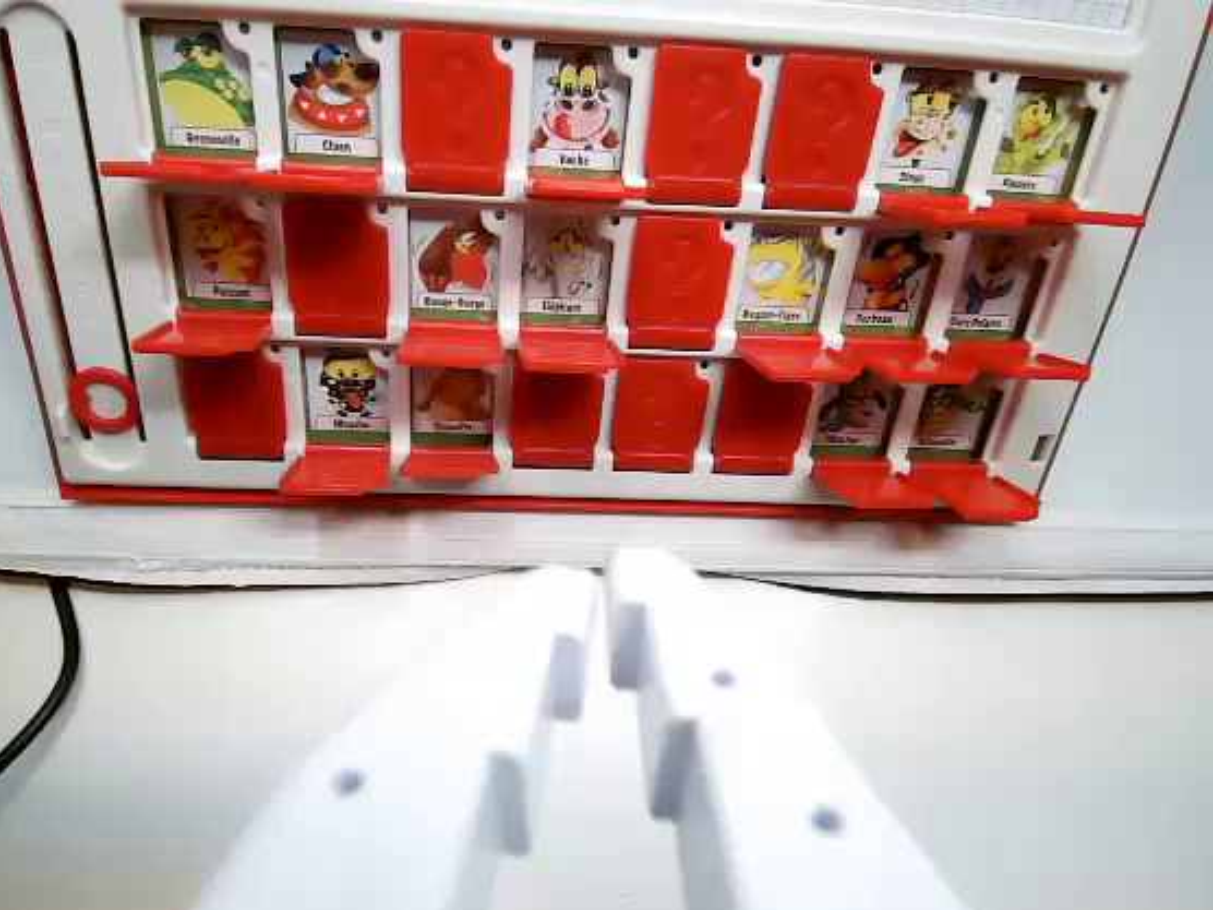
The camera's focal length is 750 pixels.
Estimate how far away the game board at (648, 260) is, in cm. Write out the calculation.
Physical size ≈ 31.1 cm
Endpoints: (9, 260), (1124, 260)
Apparent size = 1124 - 9 = 1115 px
Depth = focal length · physical size / apparent size = 750 · 31.1 / 1115 = 20.9 cm
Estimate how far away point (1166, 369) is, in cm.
27.7
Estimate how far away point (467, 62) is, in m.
0.187
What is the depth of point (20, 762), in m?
0.225
